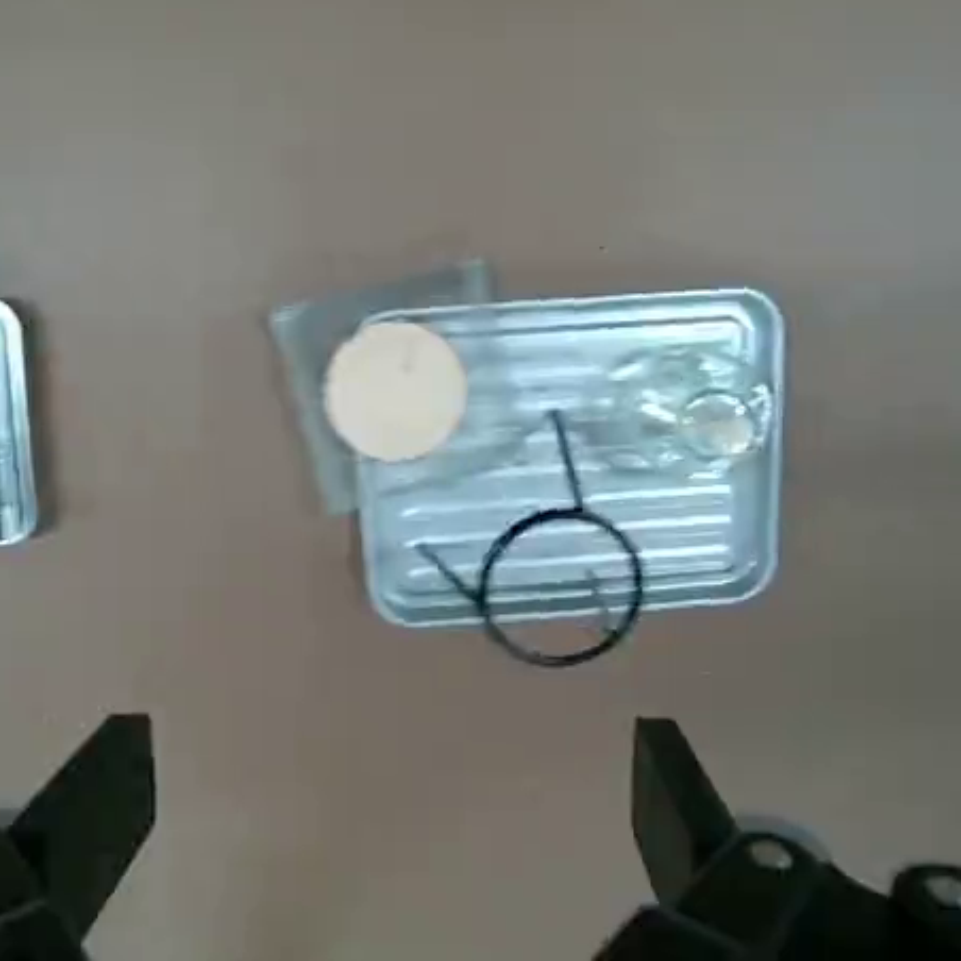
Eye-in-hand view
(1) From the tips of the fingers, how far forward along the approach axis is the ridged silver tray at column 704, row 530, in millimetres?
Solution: Something like 370mm.
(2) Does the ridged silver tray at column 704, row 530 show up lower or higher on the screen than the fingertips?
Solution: The ridged silver tray at column 704, row 530 is higher in the 2D image.
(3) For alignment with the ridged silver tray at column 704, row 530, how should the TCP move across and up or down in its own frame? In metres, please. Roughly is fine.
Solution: You'd move 0.17m to the right and 0.04m down.
